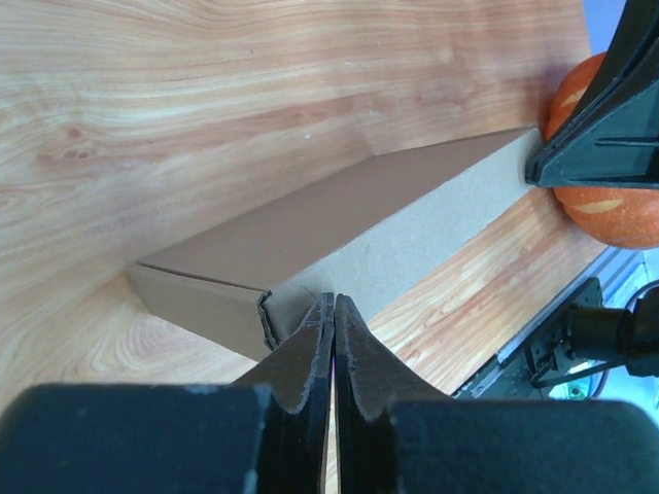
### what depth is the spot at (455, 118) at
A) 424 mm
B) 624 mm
A

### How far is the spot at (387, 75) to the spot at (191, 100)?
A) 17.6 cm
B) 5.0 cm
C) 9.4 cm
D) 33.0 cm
A

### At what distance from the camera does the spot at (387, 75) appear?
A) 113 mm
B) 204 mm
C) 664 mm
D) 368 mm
D

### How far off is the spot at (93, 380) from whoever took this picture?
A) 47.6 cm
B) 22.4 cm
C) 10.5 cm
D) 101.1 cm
B

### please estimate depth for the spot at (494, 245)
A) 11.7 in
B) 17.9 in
B

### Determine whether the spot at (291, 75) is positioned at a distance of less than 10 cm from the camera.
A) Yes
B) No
B

